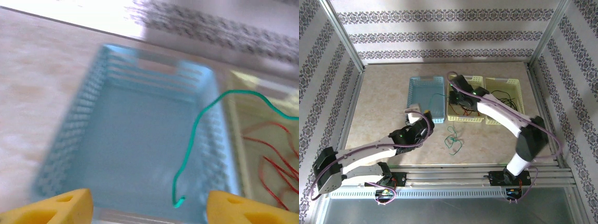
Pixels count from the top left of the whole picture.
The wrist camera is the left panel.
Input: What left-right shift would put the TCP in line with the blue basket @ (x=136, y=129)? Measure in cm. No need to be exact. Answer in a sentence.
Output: It's 2 centimetres left.
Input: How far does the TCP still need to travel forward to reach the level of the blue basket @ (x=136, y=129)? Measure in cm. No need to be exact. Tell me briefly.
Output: Something like 24 centimetres.
